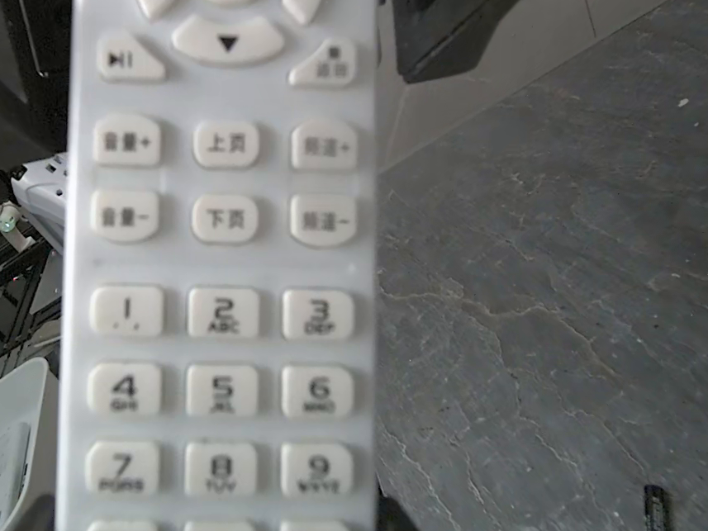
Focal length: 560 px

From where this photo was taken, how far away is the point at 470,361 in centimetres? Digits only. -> 50.4
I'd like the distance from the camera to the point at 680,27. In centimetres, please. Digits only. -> 66.1
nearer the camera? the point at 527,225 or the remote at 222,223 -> remote at 222,223
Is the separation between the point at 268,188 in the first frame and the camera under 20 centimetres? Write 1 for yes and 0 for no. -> 1
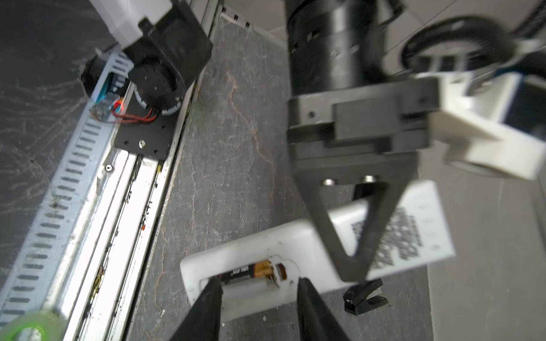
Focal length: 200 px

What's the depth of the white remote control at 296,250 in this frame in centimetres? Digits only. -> 13.6
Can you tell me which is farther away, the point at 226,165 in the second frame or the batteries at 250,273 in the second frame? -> point at 226,165 in the second frame
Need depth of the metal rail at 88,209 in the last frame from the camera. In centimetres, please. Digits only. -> 25.0
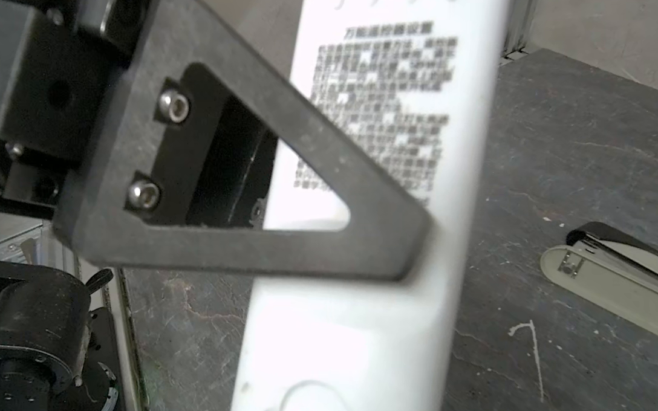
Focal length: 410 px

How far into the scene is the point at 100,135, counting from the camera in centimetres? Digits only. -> 9.5
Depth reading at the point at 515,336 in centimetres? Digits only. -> 36.7
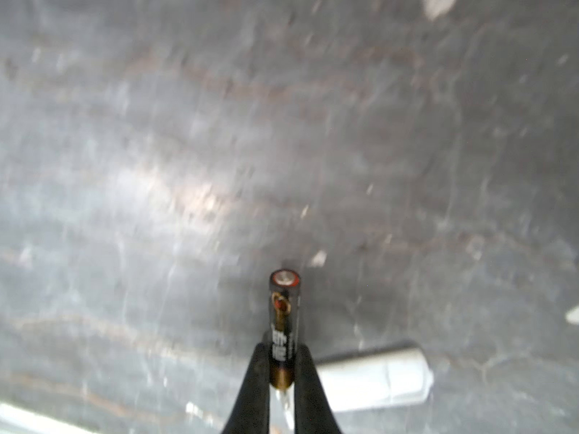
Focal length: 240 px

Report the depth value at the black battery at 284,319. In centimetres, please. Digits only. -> 8.0
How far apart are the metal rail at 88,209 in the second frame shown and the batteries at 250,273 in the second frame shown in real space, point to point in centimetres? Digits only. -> 25.7
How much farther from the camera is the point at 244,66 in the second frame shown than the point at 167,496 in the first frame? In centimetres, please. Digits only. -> 36.1
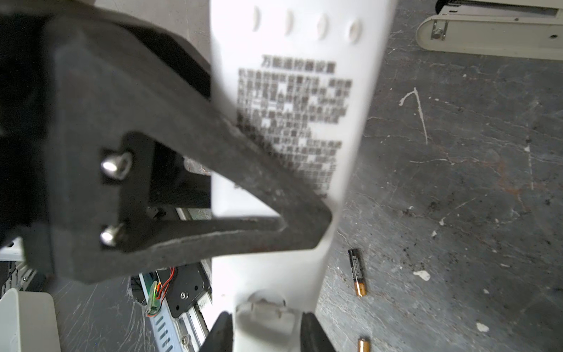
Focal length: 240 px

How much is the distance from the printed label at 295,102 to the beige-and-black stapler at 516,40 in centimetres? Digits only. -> 31.0
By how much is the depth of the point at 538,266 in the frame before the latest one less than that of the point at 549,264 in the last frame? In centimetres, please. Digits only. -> 11.8
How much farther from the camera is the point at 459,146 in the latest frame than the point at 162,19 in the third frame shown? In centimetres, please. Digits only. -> 16.3
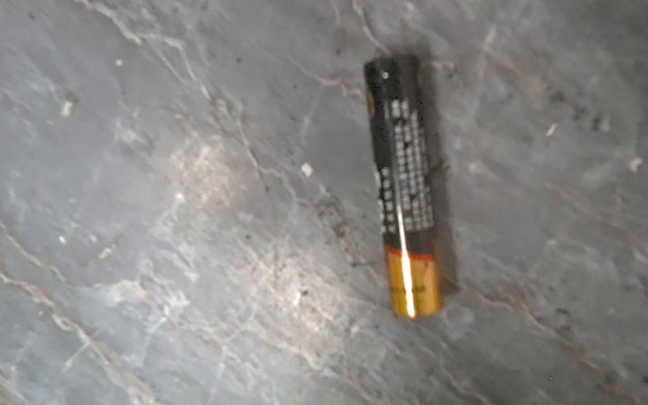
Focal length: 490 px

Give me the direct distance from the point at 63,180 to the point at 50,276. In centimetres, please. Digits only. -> 2.1
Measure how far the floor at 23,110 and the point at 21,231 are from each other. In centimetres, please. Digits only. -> 2.5
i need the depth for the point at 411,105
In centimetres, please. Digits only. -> 8.3
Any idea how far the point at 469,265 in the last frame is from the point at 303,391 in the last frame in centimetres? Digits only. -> 4.4
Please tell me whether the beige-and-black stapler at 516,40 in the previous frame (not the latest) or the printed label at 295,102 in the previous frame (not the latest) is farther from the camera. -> beige-and-black stapler
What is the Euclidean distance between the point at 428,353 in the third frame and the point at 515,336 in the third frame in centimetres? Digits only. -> 32.1
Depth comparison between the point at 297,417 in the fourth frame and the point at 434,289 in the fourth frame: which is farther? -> point at 434,289 in the fourth frame
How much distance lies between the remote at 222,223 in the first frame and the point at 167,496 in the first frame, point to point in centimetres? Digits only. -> 3.4
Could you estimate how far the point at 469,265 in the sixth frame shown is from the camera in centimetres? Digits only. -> 9.2
